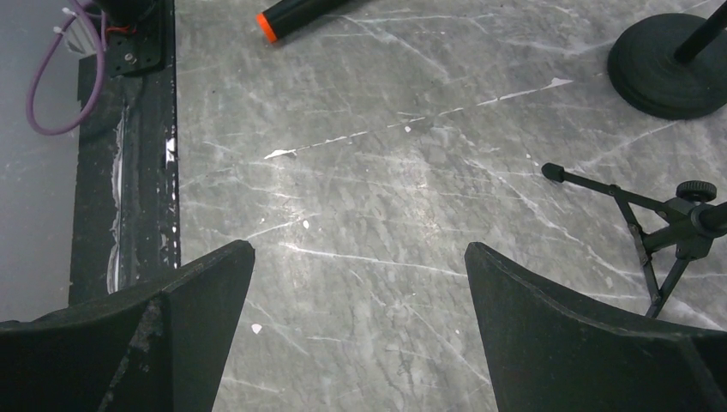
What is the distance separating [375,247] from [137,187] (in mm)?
273

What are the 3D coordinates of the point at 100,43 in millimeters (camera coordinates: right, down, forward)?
(-330, -197, 451)

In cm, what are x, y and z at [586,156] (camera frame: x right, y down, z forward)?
(20.7, -4.6, 35.3)

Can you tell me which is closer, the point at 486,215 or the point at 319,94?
the point at 486,215

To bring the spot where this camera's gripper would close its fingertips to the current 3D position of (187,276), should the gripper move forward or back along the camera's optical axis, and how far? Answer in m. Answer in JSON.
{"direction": "back", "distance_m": 0.047}

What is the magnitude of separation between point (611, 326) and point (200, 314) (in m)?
0.101

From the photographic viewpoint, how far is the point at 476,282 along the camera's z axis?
0.445 ft

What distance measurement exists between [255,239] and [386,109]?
0.630 feet

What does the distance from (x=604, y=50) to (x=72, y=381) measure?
479mm

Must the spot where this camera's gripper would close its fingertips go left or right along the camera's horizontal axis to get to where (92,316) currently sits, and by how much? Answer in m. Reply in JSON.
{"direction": "left", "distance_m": 0.050}

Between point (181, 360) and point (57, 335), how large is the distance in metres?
0.043

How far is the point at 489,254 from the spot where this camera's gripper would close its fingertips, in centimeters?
5.2

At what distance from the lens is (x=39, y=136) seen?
1.462ft

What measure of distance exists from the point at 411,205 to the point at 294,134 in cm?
15.0

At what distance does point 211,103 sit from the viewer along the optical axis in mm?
432

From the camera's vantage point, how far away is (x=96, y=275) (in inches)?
14.84

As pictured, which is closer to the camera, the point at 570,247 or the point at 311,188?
the point at 570,247

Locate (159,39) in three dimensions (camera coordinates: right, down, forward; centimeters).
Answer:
(-26.3, -20.5, 46.0)

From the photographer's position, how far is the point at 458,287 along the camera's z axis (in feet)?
1.086

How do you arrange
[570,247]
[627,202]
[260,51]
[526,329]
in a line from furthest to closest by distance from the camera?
[260,51], [570,247], [627,202], [526,329]

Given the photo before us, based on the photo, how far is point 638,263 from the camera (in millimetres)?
318

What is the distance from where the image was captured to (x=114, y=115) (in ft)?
1.445

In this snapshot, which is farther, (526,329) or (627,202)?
(627,202)

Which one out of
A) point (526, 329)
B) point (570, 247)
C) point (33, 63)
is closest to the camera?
point (526, 329)

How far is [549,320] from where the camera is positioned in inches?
3.17

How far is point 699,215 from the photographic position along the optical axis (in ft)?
0.790

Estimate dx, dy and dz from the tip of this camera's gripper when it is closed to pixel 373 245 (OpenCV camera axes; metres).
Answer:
(0.009, 0.020, 0.204)
